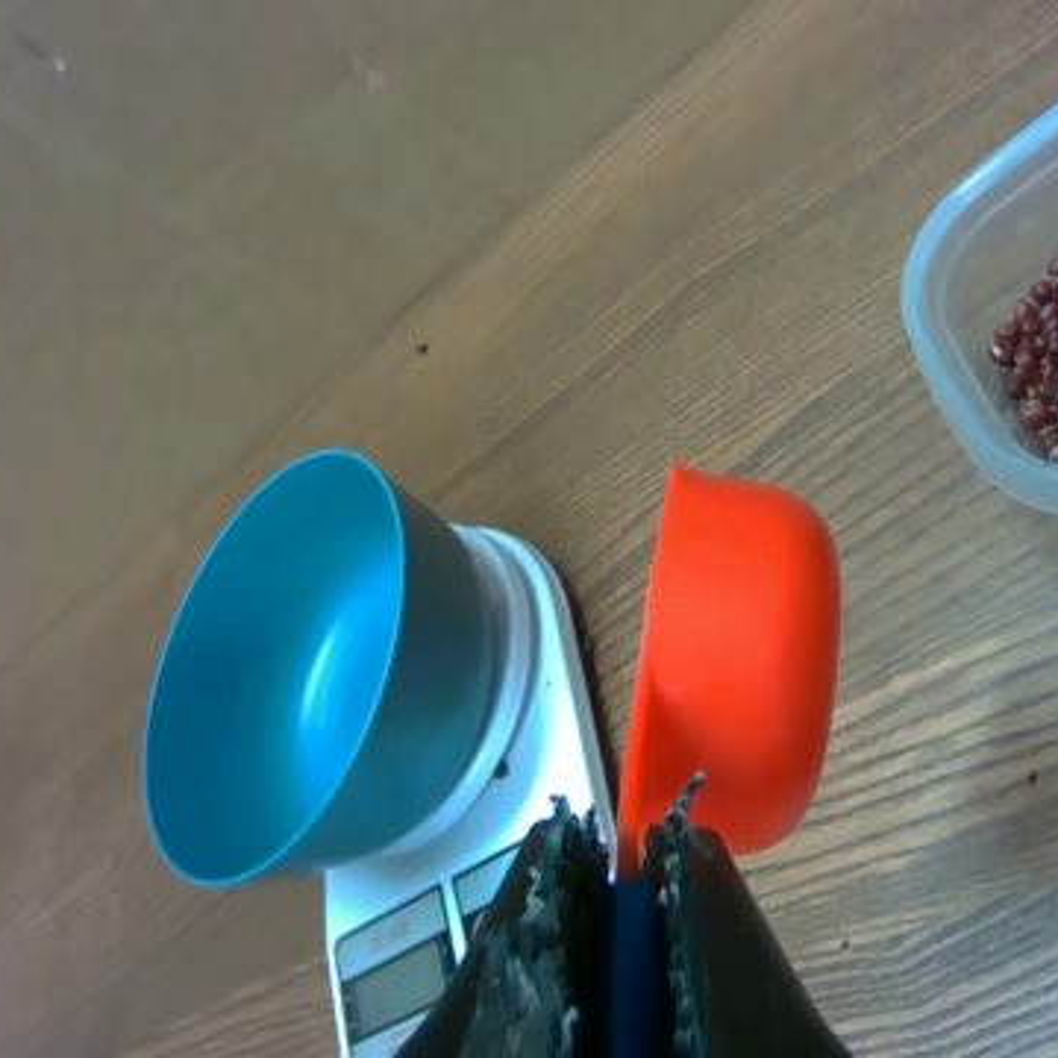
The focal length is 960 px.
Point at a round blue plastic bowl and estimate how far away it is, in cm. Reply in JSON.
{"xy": [327, 656], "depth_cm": 43.8}
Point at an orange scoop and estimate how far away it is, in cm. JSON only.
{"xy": [739, 650], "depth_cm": 12.2}
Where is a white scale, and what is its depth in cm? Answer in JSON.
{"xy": [407, 897], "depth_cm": 38.3}
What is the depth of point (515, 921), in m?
0.070
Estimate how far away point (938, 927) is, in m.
0.276
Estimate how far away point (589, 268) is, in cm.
50.3
